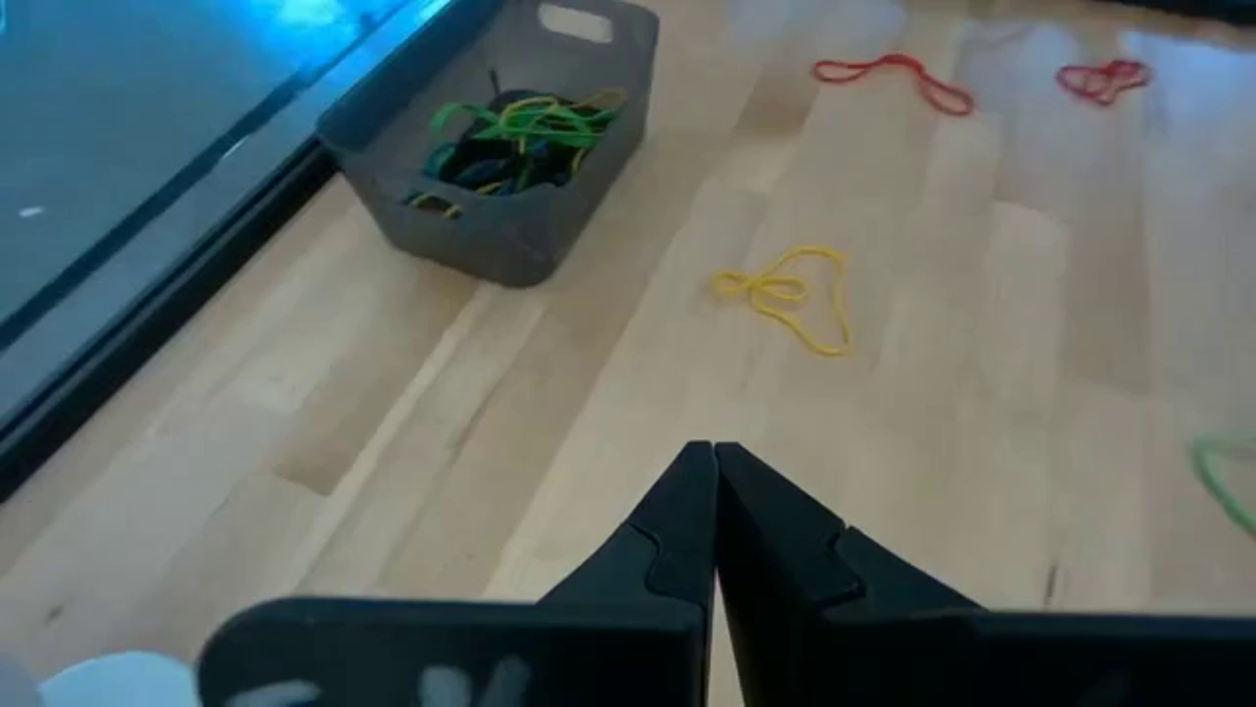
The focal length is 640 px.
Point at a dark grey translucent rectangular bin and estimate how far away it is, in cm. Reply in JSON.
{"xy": [485, 38], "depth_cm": 45.4}
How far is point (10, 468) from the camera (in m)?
0.312
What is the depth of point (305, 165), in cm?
42.8
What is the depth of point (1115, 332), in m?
0.369
